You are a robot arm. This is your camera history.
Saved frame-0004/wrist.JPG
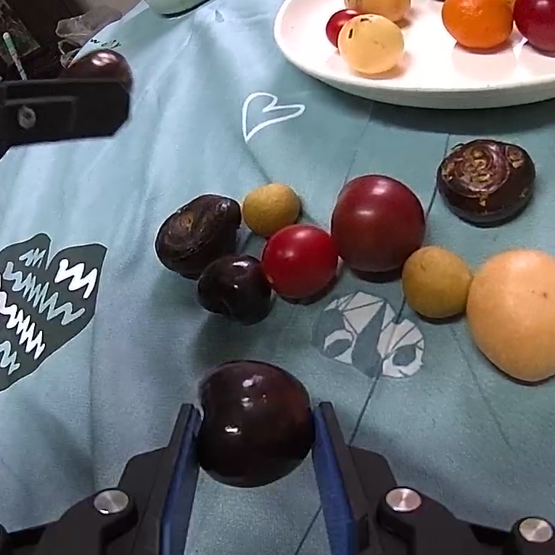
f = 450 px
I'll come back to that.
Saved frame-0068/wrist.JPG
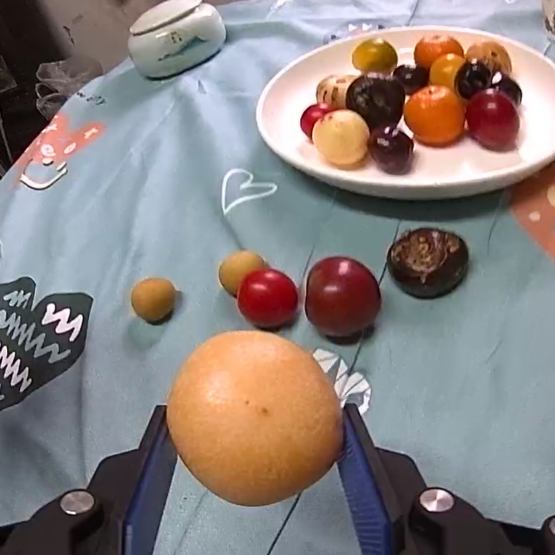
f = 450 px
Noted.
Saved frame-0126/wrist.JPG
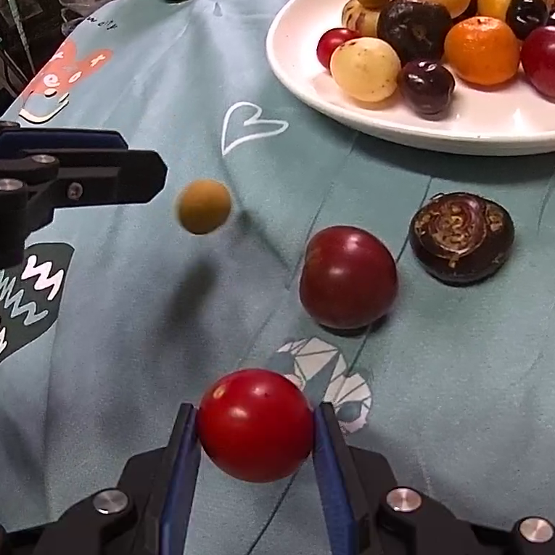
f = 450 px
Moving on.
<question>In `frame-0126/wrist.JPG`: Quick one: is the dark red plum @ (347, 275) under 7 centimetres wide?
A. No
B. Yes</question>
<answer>B</answer>
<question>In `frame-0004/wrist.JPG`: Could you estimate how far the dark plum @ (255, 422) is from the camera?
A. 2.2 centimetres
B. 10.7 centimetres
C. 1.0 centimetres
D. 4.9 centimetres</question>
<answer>B</answer>
